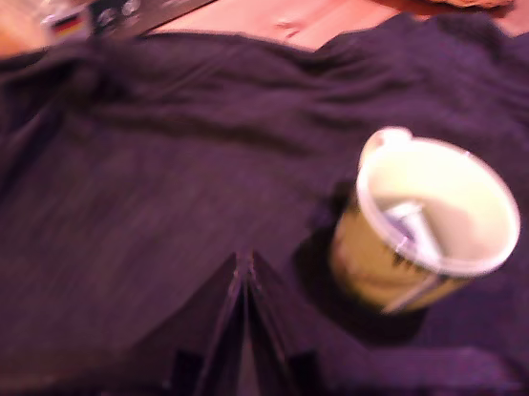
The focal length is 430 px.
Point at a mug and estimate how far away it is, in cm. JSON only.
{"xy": [396, 267], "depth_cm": 22.0}
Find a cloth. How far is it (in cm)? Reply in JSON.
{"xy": [139, 159], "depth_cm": 32.6}
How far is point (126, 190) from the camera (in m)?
0.308
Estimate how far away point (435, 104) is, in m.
0.347
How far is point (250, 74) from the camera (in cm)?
36.8
